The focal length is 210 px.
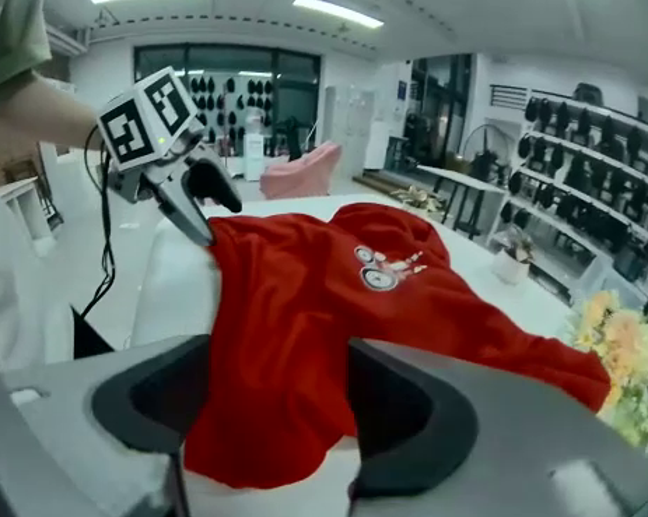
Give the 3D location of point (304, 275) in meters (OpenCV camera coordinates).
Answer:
(-0.022, 0.020, 0.241)

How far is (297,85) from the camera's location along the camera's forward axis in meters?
3.386

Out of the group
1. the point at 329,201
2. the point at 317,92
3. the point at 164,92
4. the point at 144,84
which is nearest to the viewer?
the point at 144,84

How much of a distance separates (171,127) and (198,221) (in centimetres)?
10.2

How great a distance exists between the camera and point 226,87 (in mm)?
2785

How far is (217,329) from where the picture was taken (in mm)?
177

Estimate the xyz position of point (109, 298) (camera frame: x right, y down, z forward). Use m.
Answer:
(-1.430, 0.326, 0.982)

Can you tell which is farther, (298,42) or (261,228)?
(298,42)

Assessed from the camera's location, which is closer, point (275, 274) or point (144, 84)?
point (144, 84)

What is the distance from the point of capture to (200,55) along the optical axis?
2253 mm

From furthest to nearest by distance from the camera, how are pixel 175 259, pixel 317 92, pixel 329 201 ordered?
1. pixel 317 92
2. pixel 329 201
3. pixel 175 259

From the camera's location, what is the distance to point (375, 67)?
11.835ft

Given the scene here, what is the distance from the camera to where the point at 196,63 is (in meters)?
2.301

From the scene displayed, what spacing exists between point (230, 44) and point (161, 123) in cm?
453.5

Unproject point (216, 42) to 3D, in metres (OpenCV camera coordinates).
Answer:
(-1.656, -3.769, 2.225)

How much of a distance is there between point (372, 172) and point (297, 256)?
15.726ft

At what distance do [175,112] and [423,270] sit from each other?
1.057ft

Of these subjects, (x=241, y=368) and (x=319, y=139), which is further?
(x=319, y=139)

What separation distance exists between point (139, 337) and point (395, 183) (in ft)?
13.952

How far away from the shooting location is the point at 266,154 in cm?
380.5

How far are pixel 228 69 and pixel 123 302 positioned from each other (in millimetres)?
4097

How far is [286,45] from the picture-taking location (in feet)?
8.990

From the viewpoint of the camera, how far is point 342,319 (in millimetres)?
198
